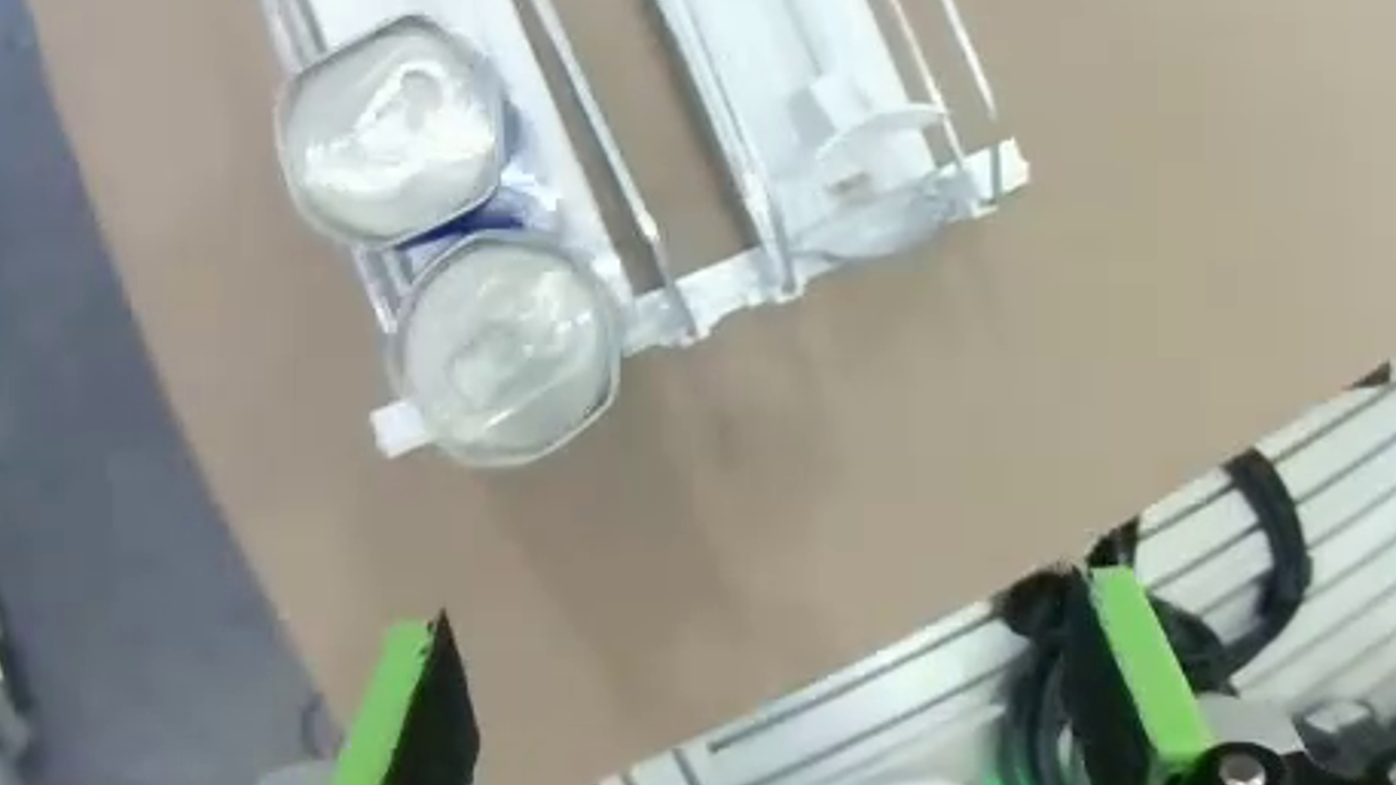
The can seen at (511,328) is approximately 5.0 cm in width.
